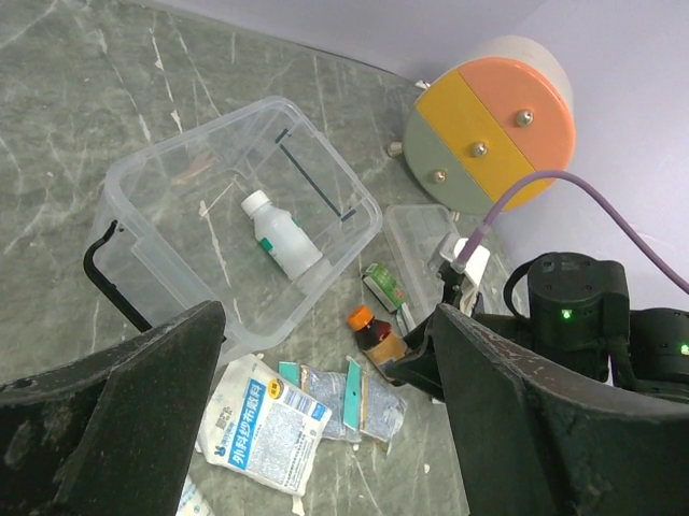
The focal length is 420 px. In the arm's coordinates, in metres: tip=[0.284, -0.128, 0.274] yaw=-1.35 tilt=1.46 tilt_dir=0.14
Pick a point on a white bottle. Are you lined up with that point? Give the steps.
White bottle: at (281, 237)
Where the gripper would land if lowered vertically: (144, 425)
Offset right in the image ≈ 0.080 m
Offset up in the image ≈ 0.194 m
Image right, in the arm's axes = (cos(yaw), sin(yaw)) = (cos(-1.35), sin(-1.35)) = (0.219, -0.976)
Image up, in the arm's axes = (-sin(yaw), cos(yaw)) = (0.976, 0.219)
Move = offset right * image right + offset up * image up = 0.080 * (0.219, -0.976) + 0.194 * (0.976, 0.219) = (0.207, -0.036) m
Target = tip + move = (0.284, -0.128) + (0.207, -0.036) = (0.491, -0.164) m
Distance to move = sqrt(0.207^2 + (-0.036)^2) = 0.210 m
Lined up (within 0.02 m)? 0.210 >= 0.02, so no
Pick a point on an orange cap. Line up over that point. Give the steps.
Orange cap: at (360, 317)
Where the gripper would land if lowered vertically: (144, 425)
Offset right in the image ≈ 0.202 m
Offset up in the image ≈ 0.144 m
Image right, in the arm's axes = (cos(yaw), sin(yaw)) = (cos(-1.35), sin(-1.35)) = (0.219, -0.976)
Image up, in the arm's axes = (-sin(yaw), cos(yaw)) = (0.976, 0.219)
Move = offset right * image right + offset up * image up = 0.202 * (0.219, -0.976) + 0.144 * (0.976, 0.219) = (0.185, -0.166) m
Target = tip + move = (0.284, -0.128) + (0.185, -0.166) = (0.469, -0.294) m
Distance to move = sqrt(0.185^2 + (-0.166)^2) = 0.249 m
Lined up before the move (within 0.02 m)? 0.249 >= 0.02, so no
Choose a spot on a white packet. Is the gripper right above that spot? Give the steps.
White packet: at (262, 425)
Where the gripper would land if lowered vertically: (144, 425)
Offset right in the image ≈ 0.093 m
Offset up in the image ≈ 0.010 m
Image right, in the arm's axes = (cos(yaw), sin(yaw)) = (cos(-1.35), sin(-1.35)) = (0.219, -0.976)
Image up, in the arm's axes = (-sin(yaw), cos(yaw)) = (0.976, 0.219)
Move = offset right * image right + offset up * image up = 0.093 * (0.219, -0.976) + 0.010 * (0.976, 0.219) = (0.030, -0.089) m
Target = tip + move = (0.284, -0.128) + (0.030, -0.089) = (0.314, -0.217) m
Distance to move = sqrt(0.030^2 + (-0.089)^2) = 0.094 m
Lined up (within 0.02 m)? 0.094 >= 0.02, so no
